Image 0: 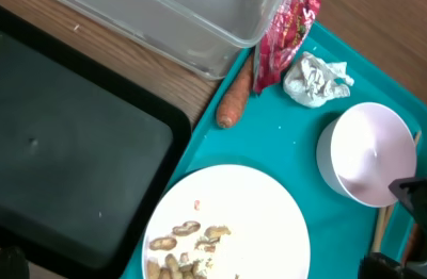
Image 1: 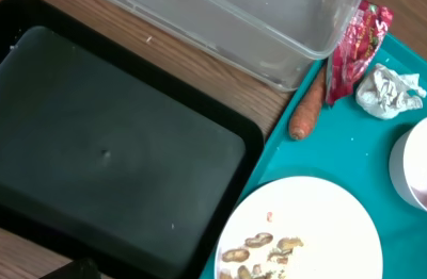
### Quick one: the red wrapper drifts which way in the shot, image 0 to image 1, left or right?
right

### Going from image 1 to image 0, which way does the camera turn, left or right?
right

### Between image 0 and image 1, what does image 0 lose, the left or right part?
left

